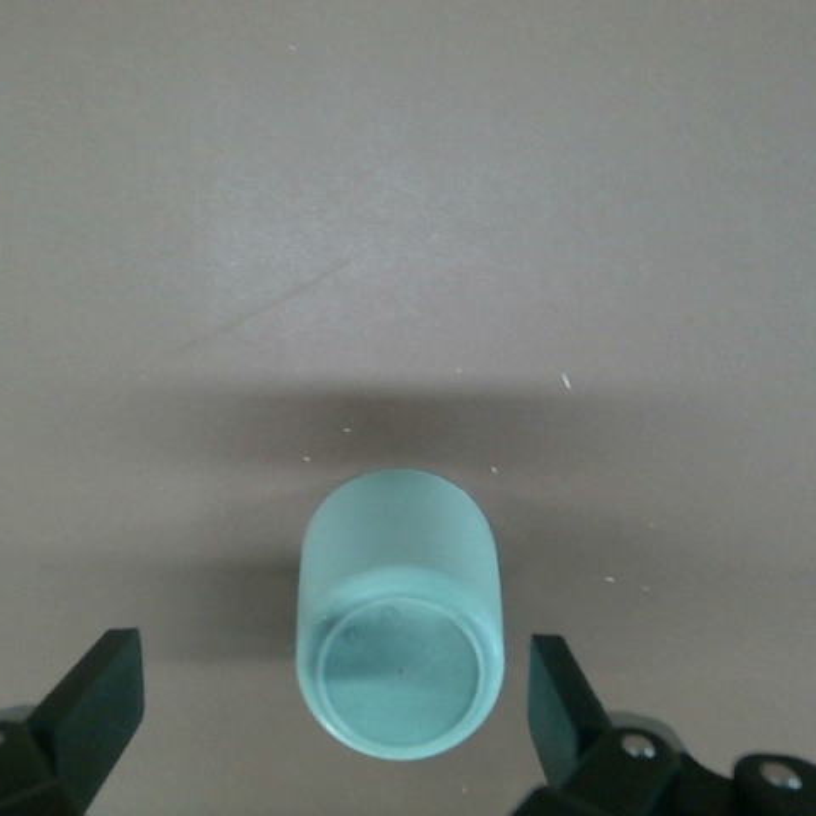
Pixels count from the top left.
wrist cam up-down from the gripper's centerline to the light blue cup (inches) = down by 0.2
the light blue cup lateral side vs the fingertips = right
the light blue cup depth along approach from the gripper tips (inches) = 0.2
